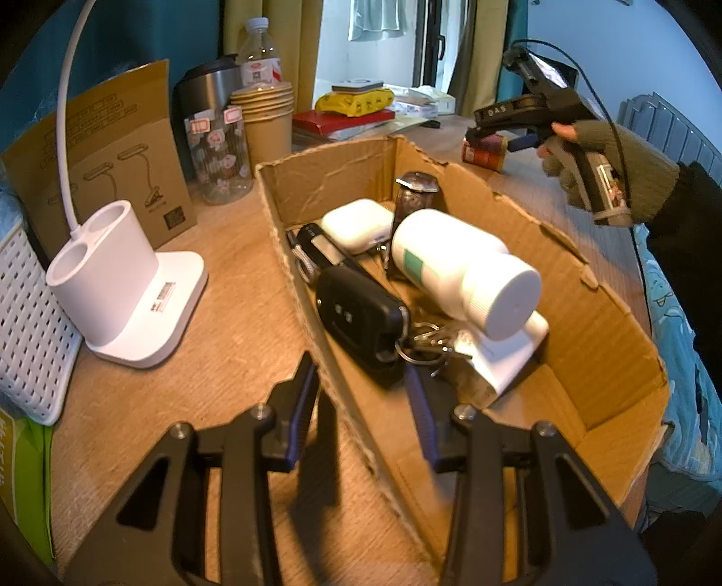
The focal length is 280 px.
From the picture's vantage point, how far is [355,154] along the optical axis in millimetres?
211

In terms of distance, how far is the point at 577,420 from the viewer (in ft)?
0.362

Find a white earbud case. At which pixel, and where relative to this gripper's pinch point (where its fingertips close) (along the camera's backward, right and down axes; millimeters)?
[357, 226], offset (-62, -1, -81)

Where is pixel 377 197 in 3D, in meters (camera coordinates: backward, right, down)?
(-0.248, 0.017, -0.087)

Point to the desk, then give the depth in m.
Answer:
[217,289], 0.185 m

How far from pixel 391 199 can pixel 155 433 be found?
268 mm

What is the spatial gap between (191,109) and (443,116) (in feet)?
1.894

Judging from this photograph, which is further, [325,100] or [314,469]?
[325,100]

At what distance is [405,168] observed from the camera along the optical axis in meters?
0.218

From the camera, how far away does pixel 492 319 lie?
10.0 cm

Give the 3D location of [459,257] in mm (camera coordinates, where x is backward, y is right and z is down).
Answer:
(-109, 42, -14)

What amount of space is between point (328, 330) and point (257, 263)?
97 millimetres

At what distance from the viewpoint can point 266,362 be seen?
14.8 cm

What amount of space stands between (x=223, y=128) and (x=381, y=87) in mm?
338

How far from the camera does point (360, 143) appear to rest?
20.6cm

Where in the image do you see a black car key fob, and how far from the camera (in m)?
(361, 316), 0.122 m

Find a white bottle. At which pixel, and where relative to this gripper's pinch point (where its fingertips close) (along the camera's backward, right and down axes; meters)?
[460, 266], offset (0.023, 0.042, -0.045)

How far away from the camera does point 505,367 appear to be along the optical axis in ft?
0.367

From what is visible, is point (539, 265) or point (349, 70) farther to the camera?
point (349, 70)

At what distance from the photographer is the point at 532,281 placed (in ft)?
0.318

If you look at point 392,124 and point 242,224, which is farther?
point 392,124
